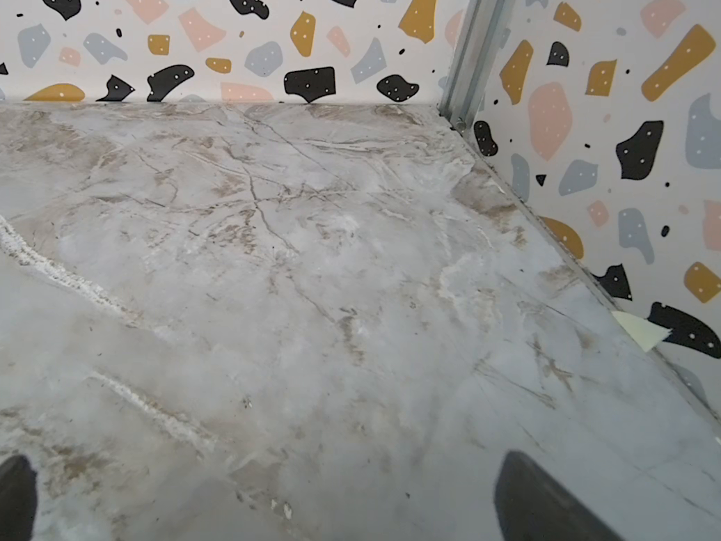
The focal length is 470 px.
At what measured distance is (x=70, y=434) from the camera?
0.622ft

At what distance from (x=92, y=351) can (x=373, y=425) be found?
0.139 meters

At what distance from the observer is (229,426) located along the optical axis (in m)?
0.211

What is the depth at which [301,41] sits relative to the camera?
0.451m

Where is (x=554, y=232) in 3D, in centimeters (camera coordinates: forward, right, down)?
(45.0, 16.3, -3.4)

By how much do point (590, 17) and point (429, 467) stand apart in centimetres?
34.9

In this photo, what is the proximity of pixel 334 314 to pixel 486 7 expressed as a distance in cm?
35.4

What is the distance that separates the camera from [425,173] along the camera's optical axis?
399mm

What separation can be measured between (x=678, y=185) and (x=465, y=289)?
16.1cm

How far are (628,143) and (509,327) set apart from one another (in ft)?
0.595

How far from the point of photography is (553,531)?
0.090 m

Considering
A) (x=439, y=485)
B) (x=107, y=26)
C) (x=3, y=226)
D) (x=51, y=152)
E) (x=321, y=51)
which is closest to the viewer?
(x=439, y=485)

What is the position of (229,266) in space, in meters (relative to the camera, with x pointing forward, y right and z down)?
(0.278, -0.081, -0.002)

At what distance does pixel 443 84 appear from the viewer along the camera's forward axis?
20.86 inches

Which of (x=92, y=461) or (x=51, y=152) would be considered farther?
(x=51, y=152)

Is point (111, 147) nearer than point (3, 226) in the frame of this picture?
No

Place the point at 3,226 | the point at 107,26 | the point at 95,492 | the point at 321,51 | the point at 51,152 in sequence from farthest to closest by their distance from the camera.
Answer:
1. the point at 321,51
2. the point at 107,26
3. the point at 51,152
4. the point at 3,226
5. the point at 95,492

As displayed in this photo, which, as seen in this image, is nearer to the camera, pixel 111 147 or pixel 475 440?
pixel 475 440

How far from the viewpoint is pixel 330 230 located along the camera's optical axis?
12.60 inches

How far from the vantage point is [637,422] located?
26.8cm

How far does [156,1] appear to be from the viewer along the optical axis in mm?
383

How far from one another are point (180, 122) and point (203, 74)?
85 millimetres

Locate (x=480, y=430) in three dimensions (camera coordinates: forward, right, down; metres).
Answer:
(0.242, 0.052, 0.067)
